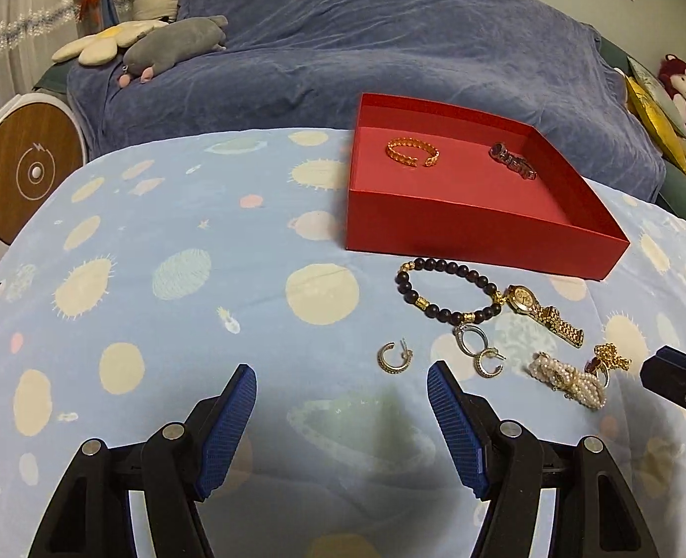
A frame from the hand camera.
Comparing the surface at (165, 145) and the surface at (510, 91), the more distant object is the surface at (510, 91).
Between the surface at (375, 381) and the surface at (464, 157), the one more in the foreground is the surface at (375, 381).
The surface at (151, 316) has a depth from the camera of 17 cm.
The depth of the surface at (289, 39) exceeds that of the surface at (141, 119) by 18 cm.
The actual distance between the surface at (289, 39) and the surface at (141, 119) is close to 61 cm.
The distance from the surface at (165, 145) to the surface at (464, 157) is 39 cm.
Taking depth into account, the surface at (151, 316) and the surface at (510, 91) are 100 cm apart.
